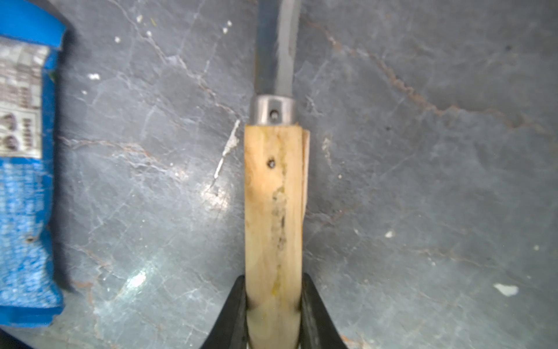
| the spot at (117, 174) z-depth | 8.8 cm |
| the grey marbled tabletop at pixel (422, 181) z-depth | 8.4 cm |
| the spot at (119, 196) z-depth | 9.0 cm |
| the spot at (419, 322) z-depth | 10.0 cm |
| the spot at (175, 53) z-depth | 7.6 cm |
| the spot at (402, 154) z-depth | 8.1 cm |
